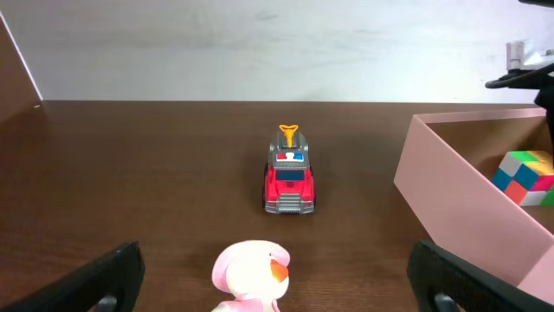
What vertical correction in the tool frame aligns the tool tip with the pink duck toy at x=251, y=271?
11.3 cm down.
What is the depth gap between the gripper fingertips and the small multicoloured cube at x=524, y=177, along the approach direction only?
22.5 cm.
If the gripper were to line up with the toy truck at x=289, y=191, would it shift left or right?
Right.
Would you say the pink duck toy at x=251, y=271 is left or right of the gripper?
Left.
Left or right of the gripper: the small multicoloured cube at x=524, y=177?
Right.
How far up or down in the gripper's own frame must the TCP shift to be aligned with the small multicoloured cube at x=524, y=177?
10.1 cm down.
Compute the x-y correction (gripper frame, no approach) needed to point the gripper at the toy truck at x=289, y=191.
1.3 cm right, 10.6 cm down.
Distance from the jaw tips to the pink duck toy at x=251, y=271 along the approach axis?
9.4 cm.
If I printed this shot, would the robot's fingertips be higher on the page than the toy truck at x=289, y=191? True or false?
False.
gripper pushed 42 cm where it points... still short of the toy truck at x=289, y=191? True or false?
False.
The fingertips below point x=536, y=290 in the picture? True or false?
False.
